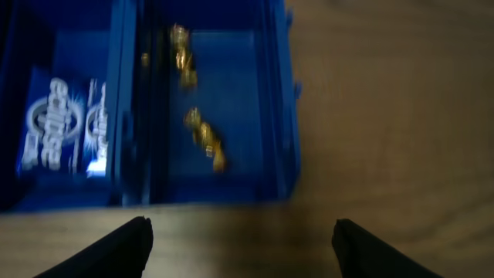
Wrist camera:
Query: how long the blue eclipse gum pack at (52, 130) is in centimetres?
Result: 7.1
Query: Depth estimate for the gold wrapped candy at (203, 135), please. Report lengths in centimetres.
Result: 21.4
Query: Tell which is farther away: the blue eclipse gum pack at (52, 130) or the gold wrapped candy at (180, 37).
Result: gold wrapped candy
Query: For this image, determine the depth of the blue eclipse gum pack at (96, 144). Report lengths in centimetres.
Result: 18.6
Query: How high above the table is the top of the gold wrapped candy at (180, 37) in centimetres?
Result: 1.6
